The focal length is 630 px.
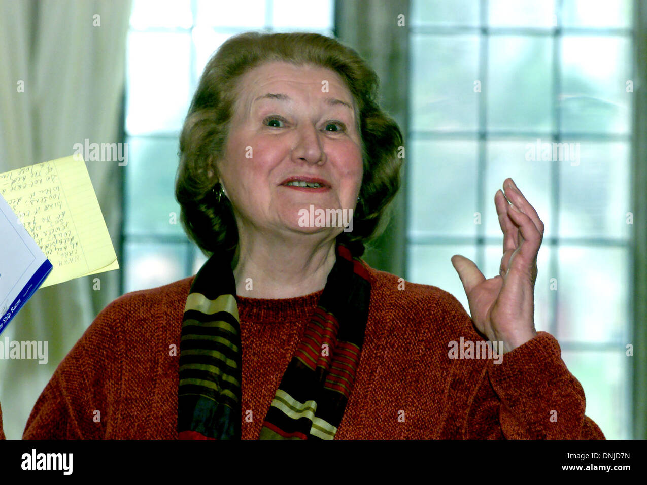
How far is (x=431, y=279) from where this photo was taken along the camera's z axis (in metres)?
2.65

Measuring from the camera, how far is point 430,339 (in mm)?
1083

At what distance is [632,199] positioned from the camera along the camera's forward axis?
2.59m

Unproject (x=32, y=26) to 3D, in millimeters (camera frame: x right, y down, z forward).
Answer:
(-1122, -834, 2428)

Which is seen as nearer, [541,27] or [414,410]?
[414,410]

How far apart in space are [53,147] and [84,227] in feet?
5.14

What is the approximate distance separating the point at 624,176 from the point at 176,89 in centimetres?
190

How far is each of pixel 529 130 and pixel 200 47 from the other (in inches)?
55.6

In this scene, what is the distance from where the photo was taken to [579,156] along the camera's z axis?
2.64 metres

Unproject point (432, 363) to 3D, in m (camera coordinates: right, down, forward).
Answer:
(0.18, 0.20, 1.06)

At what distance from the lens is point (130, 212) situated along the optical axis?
259 cm

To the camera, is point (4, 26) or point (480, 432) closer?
point (480, 432)

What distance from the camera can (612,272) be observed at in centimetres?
266

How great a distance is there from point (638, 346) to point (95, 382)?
228 centimetres

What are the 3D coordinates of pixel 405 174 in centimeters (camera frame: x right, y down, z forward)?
(34, -28, 258)

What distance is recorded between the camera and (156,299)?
3.77 feet

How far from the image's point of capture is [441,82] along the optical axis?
2.60 meters

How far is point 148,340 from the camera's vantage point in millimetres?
1089

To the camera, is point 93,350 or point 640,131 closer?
point 93,350

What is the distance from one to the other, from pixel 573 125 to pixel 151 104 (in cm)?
175

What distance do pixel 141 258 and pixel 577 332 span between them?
1848 mm
